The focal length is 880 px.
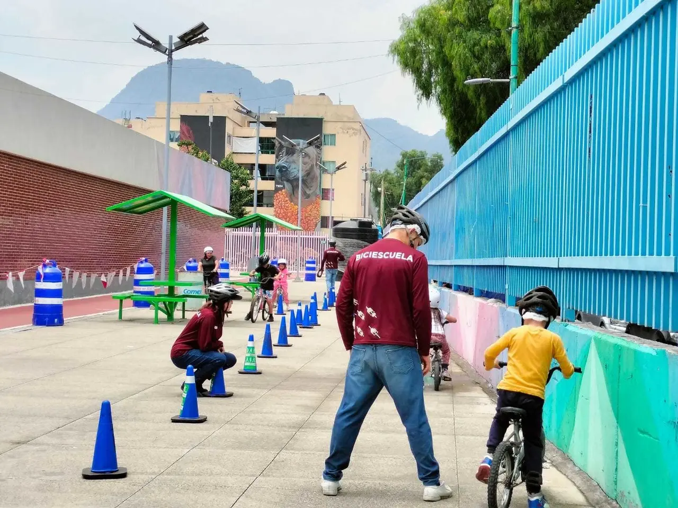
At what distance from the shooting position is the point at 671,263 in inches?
198

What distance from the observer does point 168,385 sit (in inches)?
419

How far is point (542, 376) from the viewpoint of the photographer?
5684mm

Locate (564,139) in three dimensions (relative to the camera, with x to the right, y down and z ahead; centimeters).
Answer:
(202, -102, 786)

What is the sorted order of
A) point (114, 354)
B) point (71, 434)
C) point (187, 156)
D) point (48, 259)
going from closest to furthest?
point (71, 434), point (114, 354), point (48, 259), point (187, 156)

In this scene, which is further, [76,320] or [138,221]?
[138,221]

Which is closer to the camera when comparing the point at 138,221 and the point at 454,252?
the point at 454,252

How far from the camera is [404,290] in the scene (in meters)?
5.76

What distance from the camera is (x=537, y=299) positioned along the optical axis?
19.4 ft

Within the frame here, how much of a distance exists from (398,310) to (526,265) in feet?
12.2

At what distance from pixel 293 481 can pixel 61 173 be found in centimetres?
2011

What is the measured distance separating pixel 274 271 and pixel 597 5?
47.2ft

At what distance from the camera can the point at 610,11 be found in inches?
256

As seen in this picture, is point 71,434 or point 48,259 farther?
point 48,259

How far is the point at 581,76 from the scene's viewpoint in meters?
7.32

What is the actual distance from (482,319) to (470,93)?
2149 cm

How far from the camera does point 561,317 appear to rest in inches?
309

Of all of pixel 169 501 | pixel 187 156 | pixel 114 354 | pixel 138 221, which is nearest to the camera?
pixel 169 501

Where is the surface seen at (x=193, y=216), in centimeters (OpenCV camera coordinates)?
(-659, -169, 3962)

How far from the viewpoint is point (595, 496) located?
6.03 m

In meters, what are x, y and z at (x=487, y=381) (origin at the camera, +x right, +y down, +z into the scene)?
(1.97, 1.70, 11.68)

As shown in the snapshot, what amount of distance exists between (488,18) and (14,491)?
3058cm

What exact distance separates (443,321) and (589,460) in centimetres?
520
